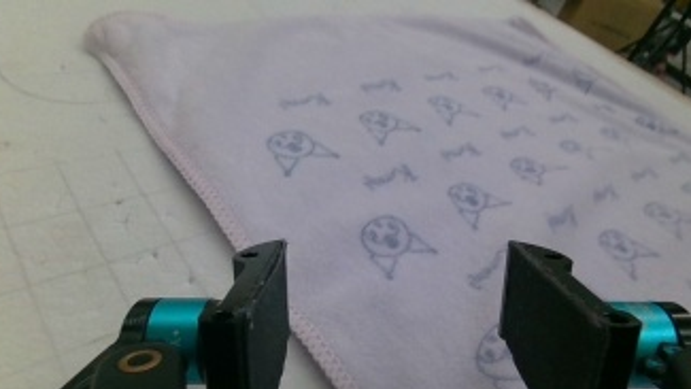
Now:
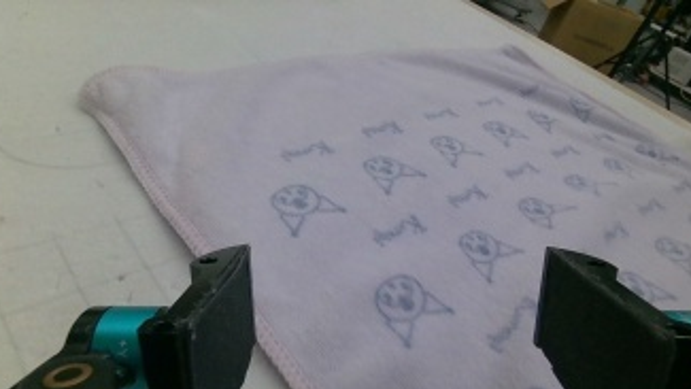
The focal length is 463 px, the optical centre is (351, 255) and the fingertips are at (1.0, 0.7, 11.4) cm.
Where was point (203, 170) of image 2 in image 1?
[202, 111]
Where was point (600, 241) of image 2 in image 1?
[589, 200]
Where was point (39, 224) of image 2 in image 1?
[42, 150]
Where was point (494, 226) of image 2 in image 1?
[484, 180]
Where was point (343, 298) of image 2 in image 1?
[330, 232]
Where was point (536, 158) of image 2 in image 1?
[533, 122]
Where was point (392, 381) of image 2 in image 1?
[372, 307]
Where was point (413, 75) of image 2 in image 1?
[416, 39]
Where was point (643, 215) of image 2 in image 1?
[635, 181]
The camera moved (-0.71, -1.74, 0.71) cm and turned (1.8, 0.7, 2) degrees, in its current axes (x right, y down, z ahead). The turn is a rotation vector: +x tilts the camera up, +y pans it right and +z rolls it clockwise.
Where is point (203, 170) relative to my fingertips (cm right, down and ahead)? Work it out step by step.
Same point in image 1: (202, 111)
Lens distortion: small
With the camera's turn undone = (202, 111) rotated by (-1.8, -0.7, -2) degrees = (192, 132)
Disparity in y = 132 − 170 = -38 px
Pixels from centre = 132 − 255 = -123 px
Depth = (focal length × move down − pixels from centre × move ahead) / disparity = (463 × (-1.74) − (-123) × 0.71) / (-38) = (-805.62 − (-87.33)) / (-38) = -718.29 / (-38) = 18.9 cm
Right of the camera = (x − centre x) × depth / focal length = (203 − 351) × 18.9 / 463 = -6.0 cm
Down from the camera = (y − centre y) × depth / focal length = (170 − 255) × 18.9 / 463 = -3.5 cm
From the fingertips = (right, down, depth) − fingertips = (-6.0, -3.5, 18.9) − (1.0, 0.7, 11.4) = (-7.0, -4.2, 7.5) cm
If I closed now, would that point be between the fingertips? no
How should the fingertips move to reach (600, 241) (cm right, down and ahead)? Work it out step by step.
Same point in image 1: (589, 200)
Lens distortion: small
With the camera's turn undone = (589, 200) rotated by (-1.8, -0.7, -2) degrees = (579, 207)
Disparity in y = 207 − 241 = -34 px
Pixels from centre = 207 − 255 = -48 px
Depth = (focal length × move down − pixels from centre × move ahead) / disparity = (463 × (-1.74) − (-48) × 0.71) / (-34) = (-805.62 − (-34.08)) / (-34) = -771.54 / (-34) = 22.7 cm
Right of the camera = (x − centre x) × depth / focal length = (600 − 351) × 22.7 / 463 = 12.2 cm
Down from the camera = (y − centre y) × depth / focal length = (241 − 255) × 22.7 / 463 = -0.7 cm
From the fingertips = (right, down, depth) − fingertips = (12.2, -0.7, 22.7) − (1.0, 0.7, 11.4) = (11.2, -1.4, 11.3) cm
If I closed now, would that point be between the fingertips? no
